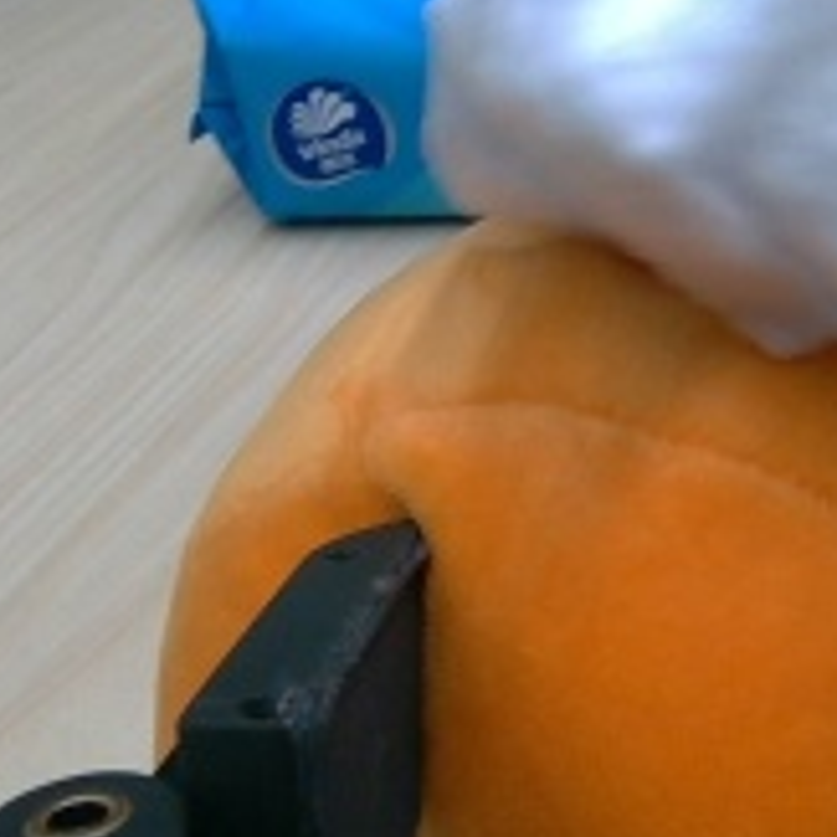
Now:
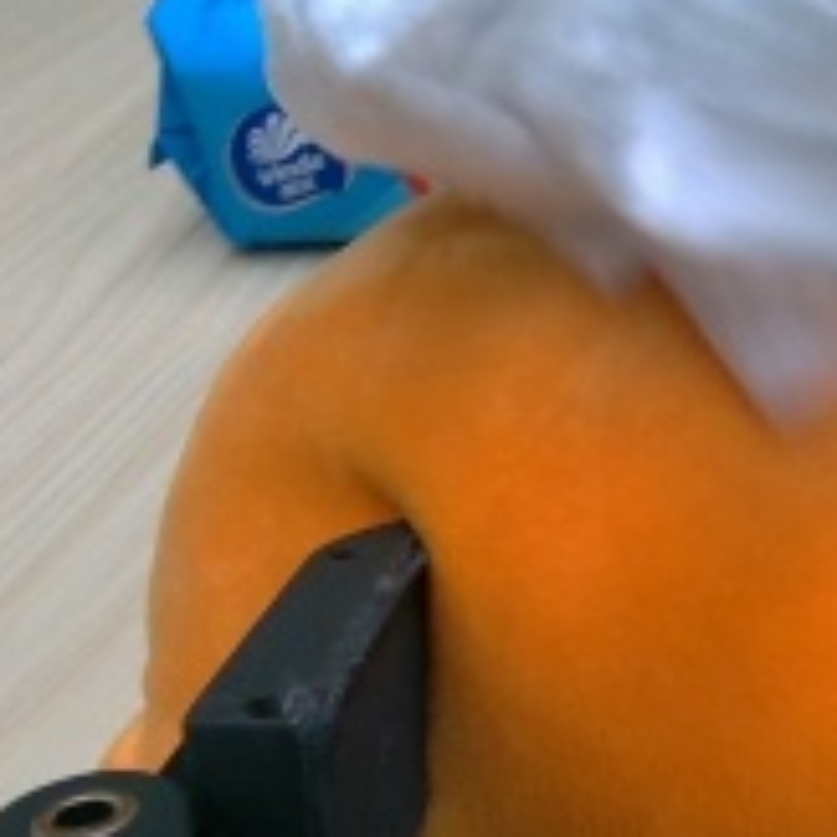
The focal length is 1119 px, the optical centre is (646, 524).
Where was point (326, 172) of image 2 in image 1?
[367, 147]
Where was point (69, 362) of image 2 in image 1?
[108, 329]
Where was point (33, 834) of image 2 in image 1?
on the gripper
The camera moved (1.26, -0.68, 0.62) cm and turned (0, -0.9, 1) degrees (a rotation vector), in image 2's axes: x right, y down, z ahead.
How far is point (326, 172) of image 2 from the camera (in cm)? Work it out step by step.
In image 1: (367, 147)
Lens distortion: small
Corrected for the turn = (367, 147) rotated by (0, 0.9, -1) degrees = (379, 153)
Shift in x = 379 - 326 = 53 px
Pixels from centre = 379 - 646 = -267 px
Depth = (focal length * move right - pixels from centre * move ahead) / shift = (1119 * 1.26 - (-267) * 0.62) / 53 = (1409.94 - (-165.54)) / 53 = 1575.48 / 53 = 29.7 cm
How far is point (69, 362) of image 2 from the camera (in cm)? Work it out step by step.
In image 1: (108, 329)
Lens distortion: small
Corrected for the turn = (108, 329) rotated by (0, 0.9, -1) degrees = (126, 340)
Shift in x = 126 - 69 = 57 px
Pixels from centre = 126 - 646 = -520 px
Depth = (focal length * move right - pixels from centre * move ahead) / shift = (1119 * 1.26 - (-520) * 0.62) / 57 = (1409.94 - (-322.4)) / 57 = 1732.34 / 57 = 30.4 cm
